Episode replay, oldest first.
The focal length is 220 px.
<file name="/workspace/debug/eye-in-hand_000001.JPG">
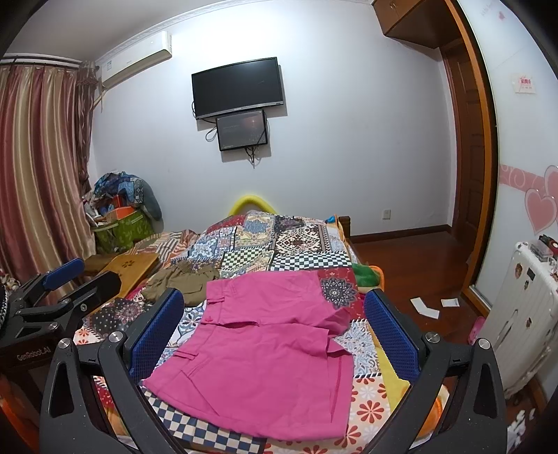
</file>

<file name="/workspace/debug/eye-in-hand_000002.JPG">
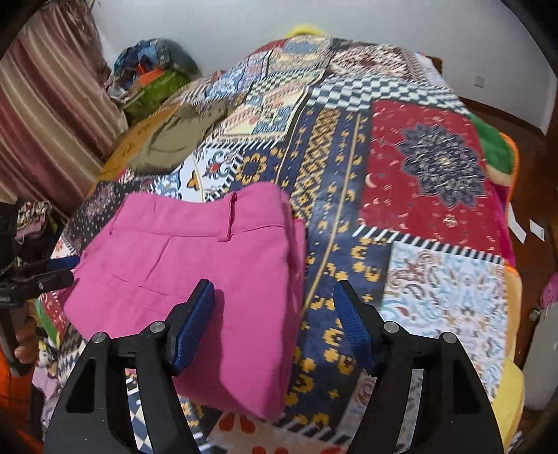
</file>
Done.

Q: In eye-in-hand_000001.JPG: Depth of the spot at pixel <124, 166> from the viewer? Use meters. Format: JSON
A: {"value_m": 1.70}
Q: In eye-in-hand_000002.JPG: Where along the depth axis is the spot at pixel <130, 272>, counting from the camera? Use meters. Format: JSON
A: {"value_m": 0.14}
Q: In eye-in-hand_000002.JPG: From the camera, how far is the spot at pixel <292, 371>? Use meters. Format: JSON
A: {"value_m": 0.11}
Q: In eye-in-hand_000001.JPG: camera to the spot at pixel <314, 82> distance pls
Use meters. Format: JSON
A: {"value_m": 1.42}
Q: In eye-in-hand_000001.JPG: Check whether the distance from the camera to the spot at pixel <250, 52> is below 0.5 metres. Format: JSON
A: {"value": false}
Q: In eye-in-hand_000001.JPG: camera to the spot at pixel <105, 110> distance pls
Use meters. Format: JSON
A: {"value_m": 1.48}
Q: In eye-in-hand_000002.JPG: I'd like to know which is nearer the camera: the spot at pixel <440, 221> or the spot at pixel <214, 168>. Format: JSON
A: {"value": "spot at pixel <440, 221>"}
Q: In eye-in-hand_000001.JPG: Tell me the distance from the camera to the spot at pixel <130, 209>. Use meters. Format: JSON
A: {"value_m": 1.60}
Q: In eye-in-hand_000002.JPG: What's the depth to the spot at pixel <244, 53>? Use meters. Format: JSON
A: {"value_m": 1.13}
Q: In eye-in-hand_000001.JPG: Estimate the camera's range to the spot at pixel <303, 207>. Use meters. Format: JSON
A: {"value_m": 1.82}
